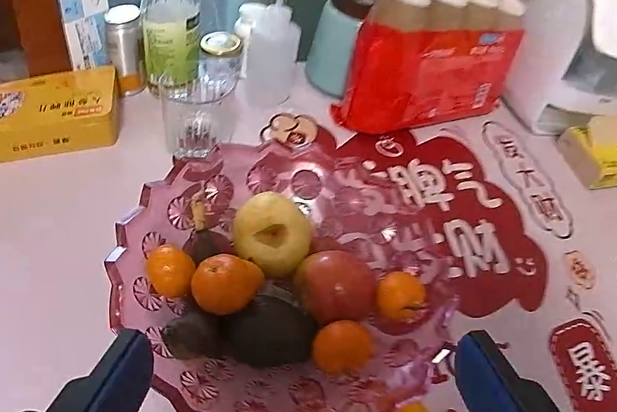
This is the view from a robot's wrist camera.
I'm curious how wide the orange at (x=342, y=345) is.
I'd estimate 4.5 centimeters.

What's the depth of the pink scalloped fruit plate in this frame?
That's 29.4 centimeters.

